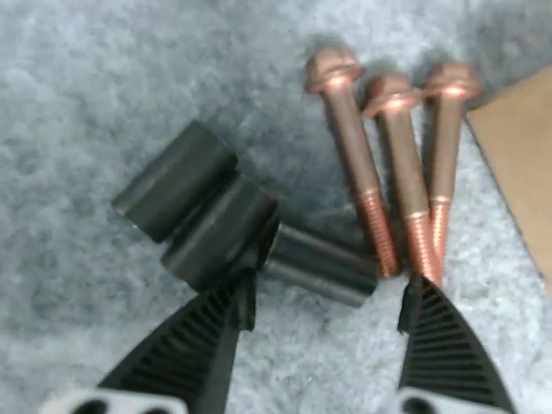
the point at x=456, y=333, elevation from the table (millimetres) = 38
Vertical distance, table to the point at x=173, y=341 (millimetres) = 29
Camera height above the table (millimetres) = 124
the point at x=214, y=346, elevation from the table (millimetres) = 28
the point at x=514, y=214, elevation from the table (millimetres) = 0
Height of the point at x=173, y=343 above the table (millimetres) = 29
